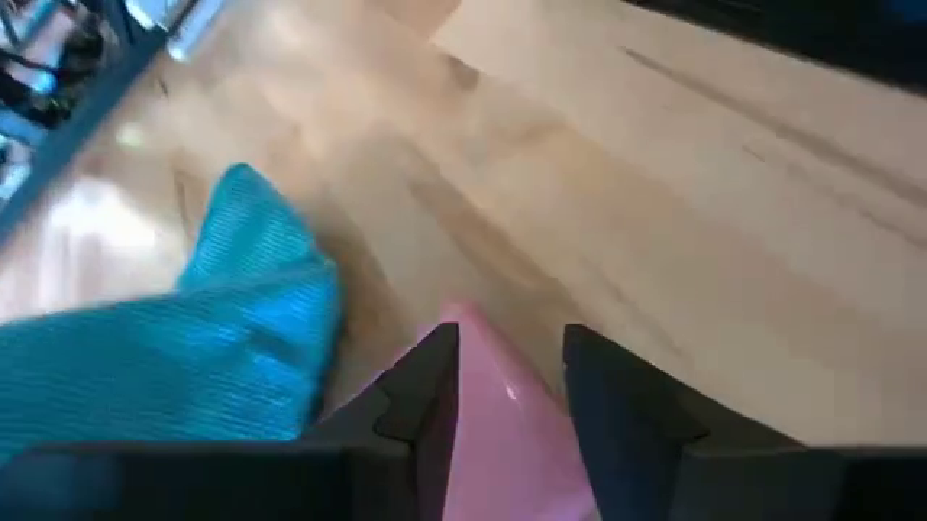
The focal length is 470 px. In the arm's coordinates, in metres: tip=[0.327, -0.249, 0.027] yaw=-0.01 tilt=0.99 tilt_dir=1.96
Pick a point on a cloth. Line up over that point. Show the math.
Cloth: at (252, 342)
Where the gripper would land: (574, 390)
Offset right in the picture ≈ -0.118 m
Offset up in the picture ≈ 0.029 m
Picture right, in the arm's axes = (cos(yaw), sin(yaw)) = (cos(-0.01), sin(-0.01)) = (1.000, -0.010)
Picture up, in the arm's axes = (-sin(yaw), cos(yaw)) = (0.010, 1.000)
Move = offset right × picture right + offset up × picture up = -0.118 × (1.000, -0.010) + 0.029 × (0.010, 1.000) = (-0.118, 0.030) m
New position = tip + move = (0.327, -0.249) + (-0.118, 0.030) = (0.209, -0.219) m
Length of the move = √((-0.118)² + 0.030²) = 0.122 m
Lined up before moving (within 0.02 m)? 0.122 ≥ 0.02, so no
